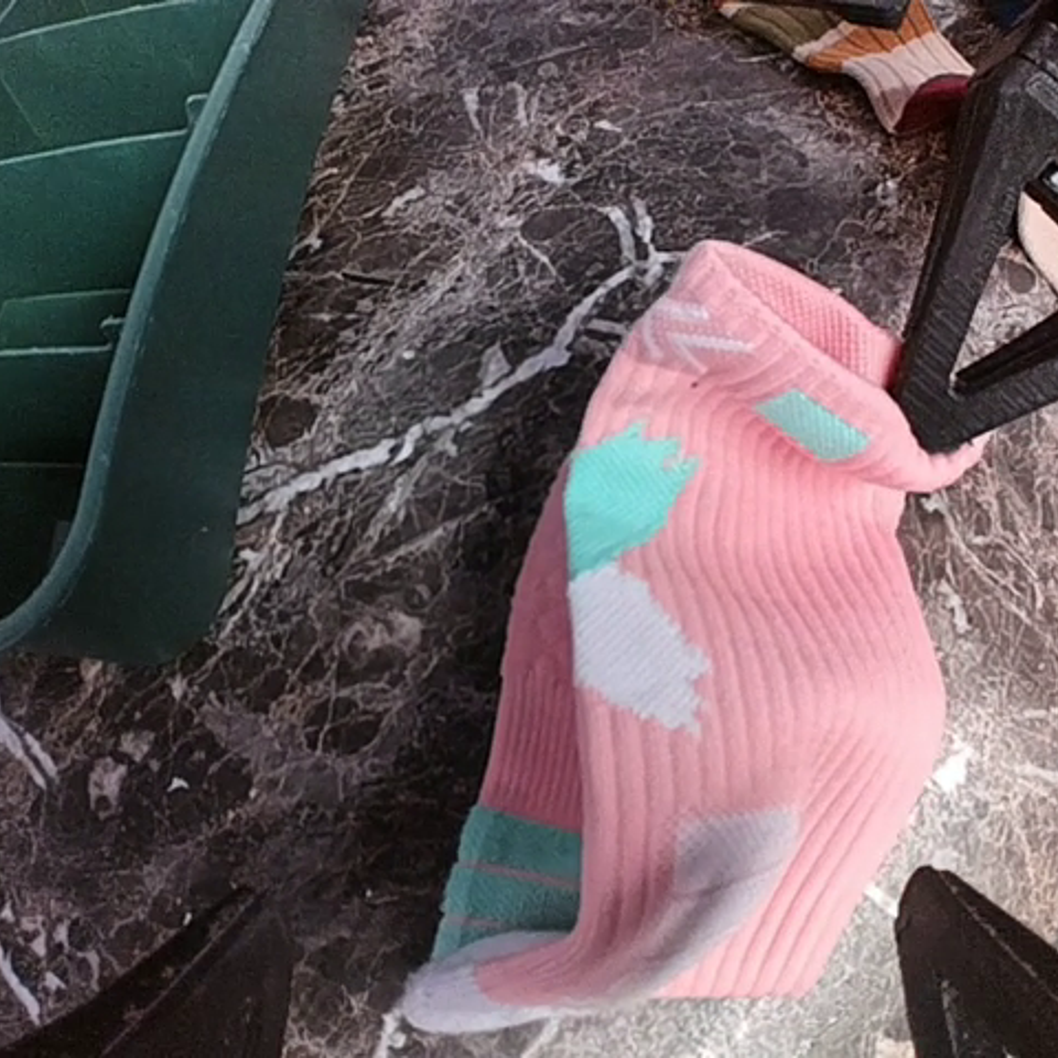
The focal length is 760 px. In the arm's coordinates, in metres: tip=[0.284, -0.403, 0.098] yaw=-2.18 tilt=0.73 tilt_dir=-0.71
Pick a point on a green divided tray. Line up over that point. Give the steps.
Green divided tray: at (104, 155)
Where the gripper would land: (567, 867)
Error right in the image ≈ -0.116 m
Error up in the image ≈ 0.156 m
Image right, in the arm's axes = (cos(yaw), sin(yaw)) = (cos(-2.18), sin(-2.18)) = (-0.572, -0.820)
Image up, in the arm's axes = (-sin(yaw), cos(yaw)) = (0.820, -0.572)
Move = error right * image right + error up * image up = -0.116 * (-0.572, -0.820) + 0.156 * (0.820, -0.572) = (0.194, 0.006) m
New position = tip + move = (0.284, -0.403) + (0.194, 0.006) = (0.478, -0.397) m
Length of the move = sqrt(0.194^2 + 0.006^2) = 0.194 m
Already lined up (within 0.02 m)? 0.194 >= 0.02, so no
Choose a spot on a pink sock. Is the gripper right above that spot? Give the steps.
Pink sock: at (761, 695)
Where the gripper would land: (567, 867)
Error right in the image ≈ 0.034 m
Error up in the image ≈ 0.036 m
Image right, in the arm's axes = (cos(yaw), sin(yaw)) = (cos(-2.18), sin(-2.18)) = (-0.572, -0.820)
Image up, in the arm's axes = (-sin(yaw), cos(yaw)) = (0.820, -0.572)
Move = error right * image right + error up * image up = 0.034 * (-0.572, -0.820) + 0.036 * (0.820, -0.572) = (0.010, -0.048) m
New position = tip + move = (0.284, -0.403) + (0.010, -0.048) = (0.294, -0.451) m
Length of the move = sqrt(0.010^2 + (-0.048)^2) = 0.049 m
Lined up (within 0.02 m)? 0.049 >= 0.02, so no
